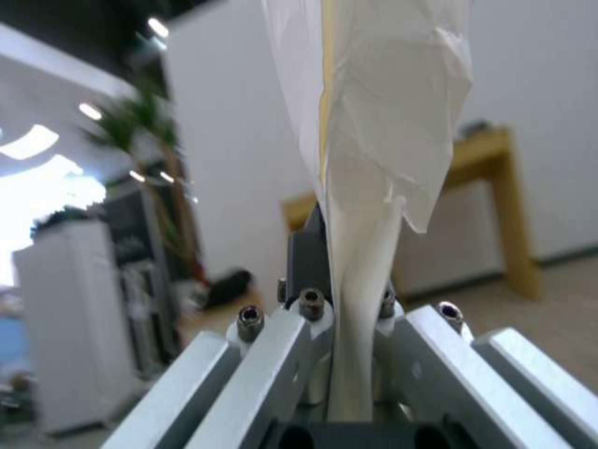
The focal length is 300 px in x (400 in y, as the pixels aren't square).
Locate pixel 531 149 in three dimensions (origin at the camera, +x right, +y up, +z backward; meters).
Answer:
(1.574, 0.385, -2.048)

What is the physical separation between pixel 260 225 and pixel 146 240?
3.444 feet

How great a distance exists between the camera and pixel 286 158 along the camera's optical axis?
7.482 feet

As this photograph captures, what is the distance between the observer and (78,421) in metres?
1.819

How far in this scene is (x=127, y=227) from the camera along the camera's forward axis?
2.648 meters

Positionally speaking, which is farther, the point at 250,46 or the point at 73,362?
the point at 250,46

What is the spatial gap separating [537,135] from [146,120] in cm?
295.1

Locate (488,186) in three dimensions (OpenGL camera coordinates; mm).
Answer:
(1318, 203, -2101)

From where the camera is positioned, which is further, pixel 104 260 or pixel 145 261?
pixel 145 261

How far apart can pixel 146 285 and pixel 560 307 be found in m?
2.668

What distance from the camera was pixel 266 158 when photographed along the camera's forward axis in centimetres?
231.7

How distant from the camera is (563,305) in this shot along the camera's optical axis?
158.0 centimetres

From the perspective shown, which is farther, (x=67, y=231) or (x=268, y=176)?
(x=268, y=176)

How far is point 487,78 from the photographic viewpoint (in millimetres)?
2098

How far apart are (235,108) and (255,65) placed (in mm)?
291

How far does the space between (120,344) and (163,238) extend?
846mm

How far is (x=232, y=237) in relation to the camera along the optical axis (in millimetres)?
2397

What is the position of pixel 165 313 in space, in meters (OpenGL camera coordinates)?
(-1.081, -0.538, -2.438)

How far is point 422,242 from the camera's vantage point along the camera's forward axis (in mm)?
2218

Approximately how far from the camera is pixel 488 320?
1693 mm

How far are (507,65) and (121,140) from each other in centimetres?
299.8
